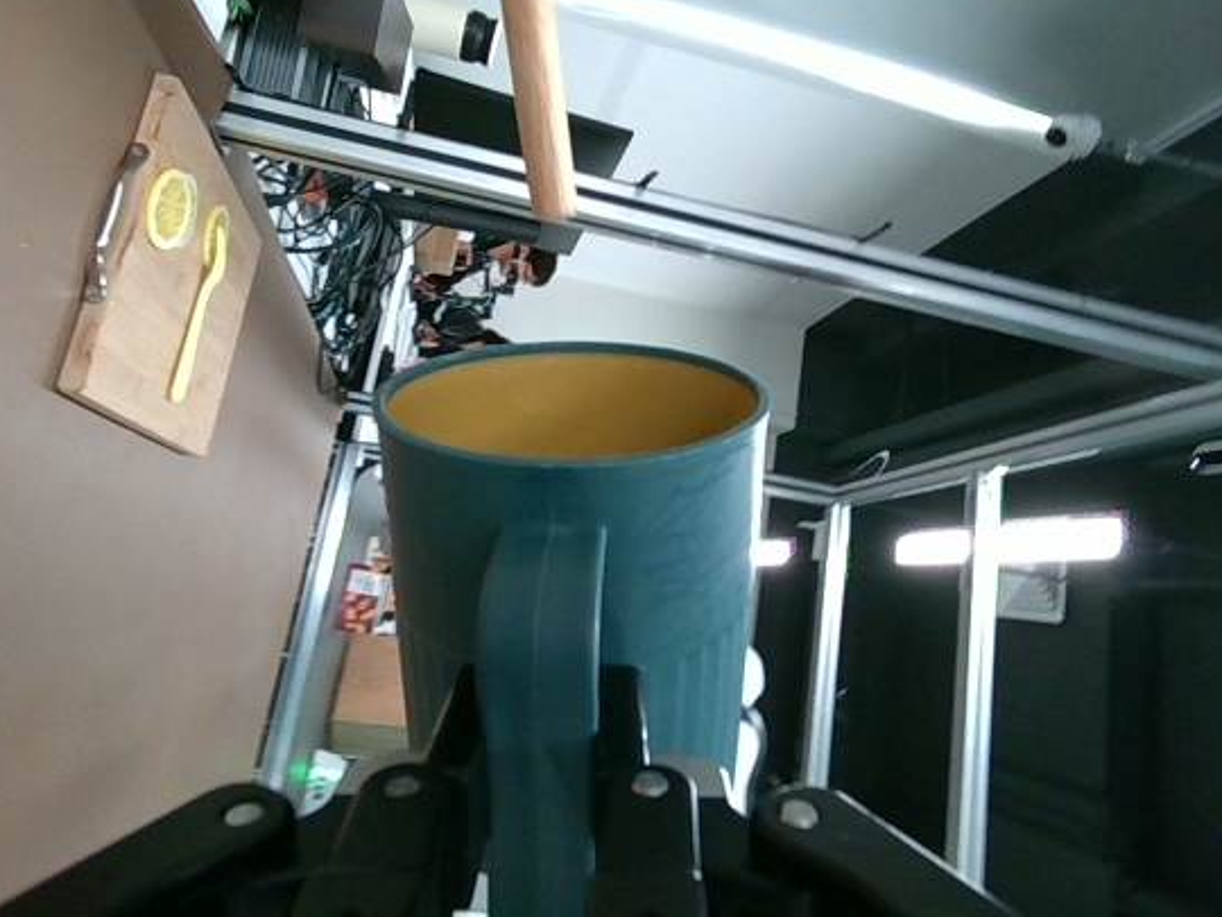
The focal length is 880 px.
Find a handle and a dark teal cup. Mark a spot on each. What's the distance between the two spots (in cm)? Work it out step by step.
Handle: at (537, 644), depth ≈ 12.1 cm
Dark teal cup: at (573, 485), depth ≈ 13.5 cm
Gap across the image ≈ 2.1 cm
Depth gap = 13.5 - 12.1 = 1.4 cm
Straight-line distance = √(gap across the image² + depth gap²) = √(2.1² + 1.4²) = 2.5 cm
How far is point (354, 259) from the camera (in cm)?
144.7
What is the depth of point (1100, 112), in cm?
320.2
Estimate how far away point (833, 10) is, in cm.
291.5
